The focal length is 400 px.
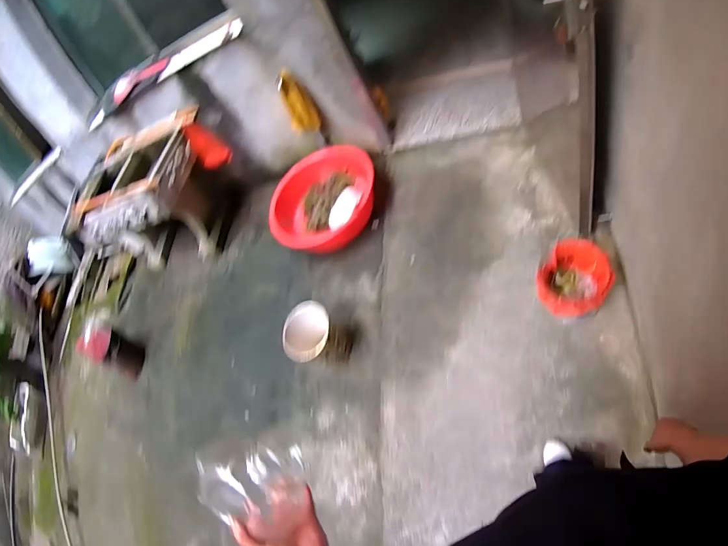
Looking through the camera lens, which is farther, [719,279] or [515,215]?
[515,215]

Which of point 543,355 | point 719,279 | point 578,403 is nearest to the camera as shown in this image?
point 719,279

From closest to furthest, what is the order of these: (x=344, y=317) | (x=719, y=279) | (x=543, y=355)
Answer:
1. (x=719, y=279)
2. (x=543, y=355)
3. (x=344, y=317)

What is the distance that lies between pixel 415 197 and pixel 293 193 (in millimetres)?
682

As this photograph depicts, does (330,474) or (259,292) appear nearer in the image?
(330,474)

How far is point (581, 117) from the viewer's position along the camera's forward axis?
962 mm

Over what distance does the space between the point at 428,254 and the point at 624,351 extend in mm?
917

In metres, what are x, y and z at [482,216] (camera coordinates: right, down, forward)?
(0.526, -0.253, 1.716)

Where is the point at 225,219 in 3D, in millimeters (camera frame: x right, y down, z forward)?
(-880, -309, 2398)

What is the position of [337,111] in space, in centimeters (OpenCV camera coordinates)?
(-16.4, -81.6, 195.5)

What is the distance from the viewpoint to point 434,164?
1.956 metres

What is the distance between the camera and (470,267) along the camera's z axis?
160.3cm

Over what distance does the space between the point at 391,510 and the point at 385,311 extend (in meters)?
0.819

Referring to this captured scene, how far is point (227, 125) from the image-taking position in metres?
2.038

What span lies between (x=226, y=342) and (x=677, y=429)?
2.034 meters

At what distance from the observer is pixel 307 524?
0.416 m

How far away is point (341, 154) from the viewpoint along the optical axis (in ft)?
6.884

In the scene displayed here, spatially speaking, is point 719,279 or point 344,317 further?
point 344,317

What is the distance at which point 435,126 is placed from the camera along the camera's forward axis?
6.759ft

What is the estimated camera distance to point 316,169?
6.991ft

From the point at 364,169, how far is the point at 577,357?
1.327 metres

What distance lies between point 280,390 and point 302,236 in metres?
0.760

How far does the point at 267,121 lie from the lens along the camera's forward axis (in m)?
2.022
